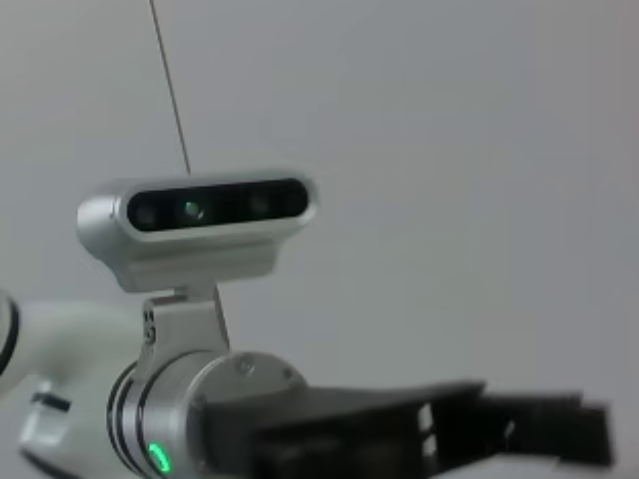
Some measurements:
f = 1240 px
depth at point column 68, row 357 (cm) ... 57.6
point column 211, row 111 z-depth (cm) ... 87.7
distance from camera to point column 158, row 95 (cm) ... 86.9
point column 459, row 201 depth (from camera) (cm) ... 91.1
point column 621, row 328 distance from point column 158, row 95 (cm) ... 37.9
